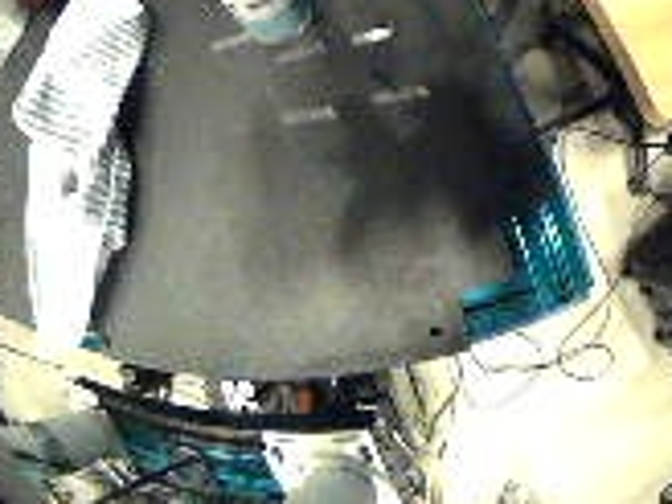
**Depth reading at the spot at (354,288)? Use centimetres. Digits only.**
25.2

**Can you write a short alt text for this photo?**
A blurry, wide-angle view from above of a dark tabletop with a white object on the left and loose cables at the lower right.

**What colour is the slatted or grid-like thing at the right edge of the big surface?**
It is a teal blue.

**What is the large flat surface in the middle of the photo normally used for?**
It looks like a tabletop, which is normally used for putting things on or working at.

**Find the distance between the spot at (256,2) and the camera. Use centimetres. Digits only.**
18.3

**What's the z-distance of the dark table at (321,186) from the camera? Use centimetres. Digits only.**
25.0

